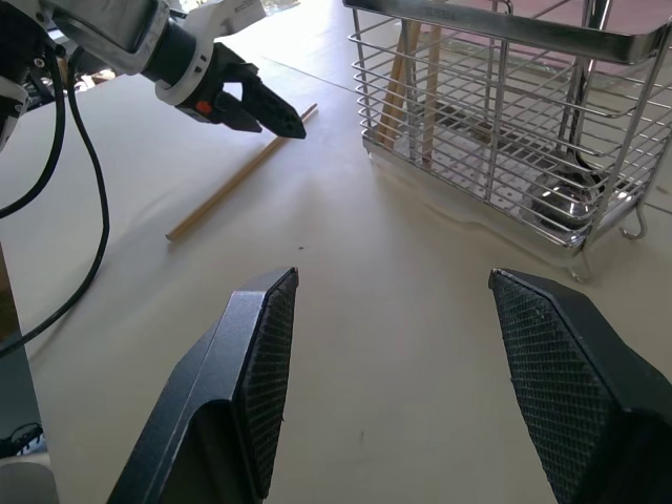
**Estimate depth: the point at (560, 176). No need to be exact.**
25 cm from the camera.

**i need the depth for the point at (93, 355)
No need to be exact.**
Looks like 28 cm.

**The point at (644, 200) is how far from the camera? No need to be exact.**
Depth: 27 cm.

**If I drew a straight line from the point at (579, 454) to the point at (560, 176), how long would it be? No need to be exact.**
About 23 cm, straight-line.

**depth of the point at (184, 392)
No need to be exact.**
I'd say 6 cm.

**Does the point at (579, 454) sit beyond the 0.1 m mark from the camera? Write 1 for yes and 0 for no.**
0

